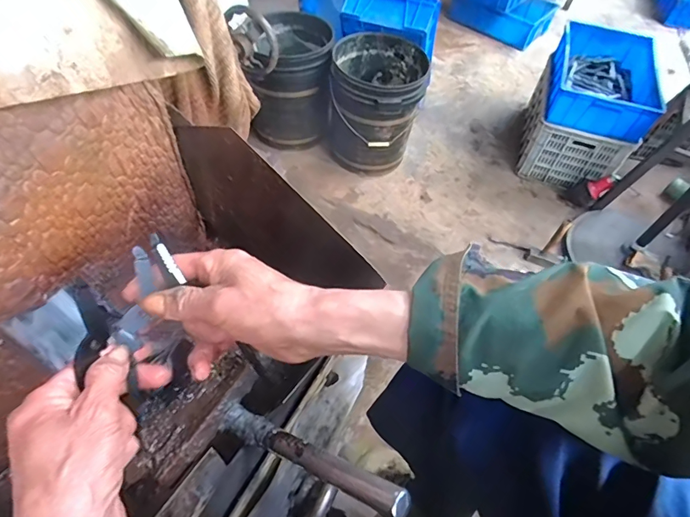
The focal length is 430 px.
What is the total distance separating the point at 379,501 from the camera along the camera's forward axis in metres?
0.282

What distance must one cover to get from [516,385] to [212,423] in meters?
0.251

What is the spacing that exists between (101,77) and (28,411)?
0.990ft

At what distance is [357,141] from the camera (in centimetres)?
171.0

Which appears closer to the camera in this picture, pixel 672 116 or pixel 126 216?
pixel 126 216

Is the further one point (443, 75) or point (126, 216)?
point (443, 75)

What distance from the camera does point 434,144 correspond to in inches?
80.74

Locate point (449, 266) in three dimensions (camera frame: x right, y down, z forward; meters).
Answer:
(0.075, 0.006, 0.312)

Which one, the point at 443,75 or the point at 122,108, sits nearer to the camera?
the point at 122,108

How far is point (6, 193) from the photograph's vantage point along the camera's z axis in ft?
1.195

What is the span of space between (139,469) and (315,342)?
188 millimetres

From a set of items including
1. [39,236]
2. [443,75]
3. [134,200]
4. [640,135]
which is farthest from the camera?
[443,75]

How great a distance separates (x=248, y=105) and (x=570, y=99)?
1.416m

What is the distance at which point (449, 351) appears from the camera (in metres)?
0.291

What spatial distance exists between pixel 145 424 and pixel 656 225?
183.1cm

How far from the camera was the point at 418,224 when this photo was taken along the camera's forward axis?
1719mm

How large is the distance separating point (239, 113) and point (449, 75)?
6.907ft

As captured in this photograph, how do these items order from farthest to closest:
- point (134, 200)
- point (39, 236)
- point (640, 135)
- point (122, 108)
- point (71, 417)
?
point (640, 135), point (134, 200), point (122, 108), point (39, 236), point (71, 417)

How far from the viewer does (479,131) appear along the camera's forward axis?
84.59 inches

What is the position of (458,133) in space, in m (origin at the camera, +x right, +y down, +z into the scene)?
(0.555, -0.615, 2.126)

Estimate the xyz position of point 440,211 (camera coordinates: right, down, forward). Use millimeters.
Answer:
(392, -194, 1774)

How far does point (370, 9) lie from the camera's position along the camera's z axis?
1693mm

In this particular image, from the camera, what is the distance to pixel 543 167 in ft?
6.100
